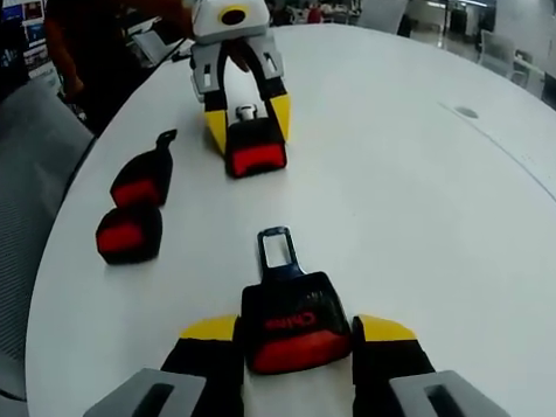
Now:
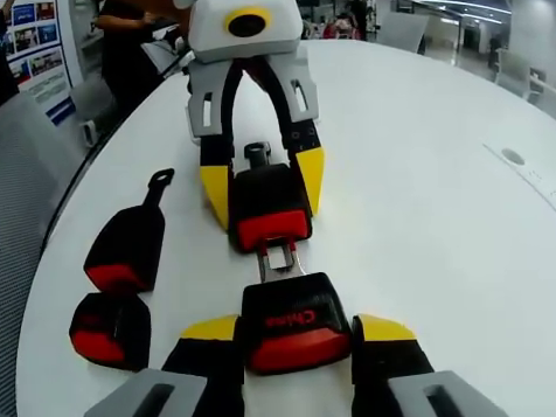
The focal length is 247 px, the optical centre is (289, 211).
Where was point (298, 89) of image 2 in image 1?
[269, 58]
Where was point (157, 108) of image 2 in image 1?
[153, 89]
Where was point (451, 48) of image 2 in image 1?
[438, 31]
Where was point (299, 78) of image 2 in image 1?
[269, 51]
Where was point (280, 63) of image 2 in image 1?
[255, 42]
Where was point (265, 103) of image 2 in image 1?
[251, 78]
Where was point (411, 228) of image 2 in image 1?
[365, 152]
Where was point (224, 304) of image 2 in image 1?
[221, 203]
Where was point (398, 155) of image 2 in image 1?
[360, 109]
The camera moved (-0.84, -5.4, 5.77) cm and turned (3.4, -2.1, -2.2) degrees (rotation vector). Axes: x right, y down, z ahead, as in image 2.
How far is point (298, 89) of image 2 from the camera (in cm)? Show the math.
Match in image 1: (269, 58)
Lens distortion: too large to triangulate
Estimated depth ~ 18.1 cm
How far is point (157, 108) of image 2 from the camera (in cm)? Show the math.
Match in image 1: (153, 89)
Lens distortion: too large to triangulate
Estimated depth ~ 49.6 cm
